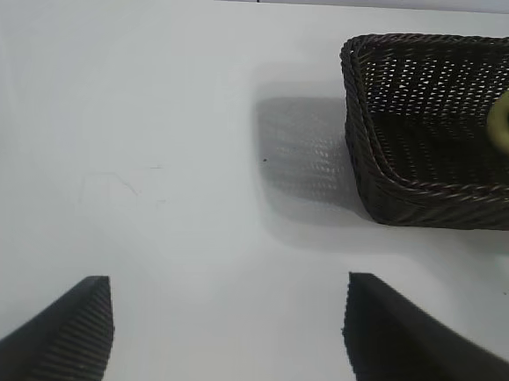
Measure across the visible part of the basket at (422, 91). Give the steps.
Real size ≈ 18.6 cm
Edges: (425, 35), (425, 226)
Size in the image = 226 - 35 = 191 px
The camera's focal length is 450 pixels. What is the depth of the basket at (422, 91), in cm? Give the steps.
Depth = focal length * real size / size in the image = 450 * 18.6 / 191 = 43.8 cm
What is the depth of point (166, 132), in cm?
49.1
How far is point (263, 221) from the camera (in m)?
0.42
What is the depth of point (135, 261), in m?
0.39
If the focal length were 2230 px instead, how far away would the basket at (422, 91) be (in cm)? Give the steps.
Depth = focal length * real size / size in the image = 2230 * 18.6 / 191 = 217.2 cm
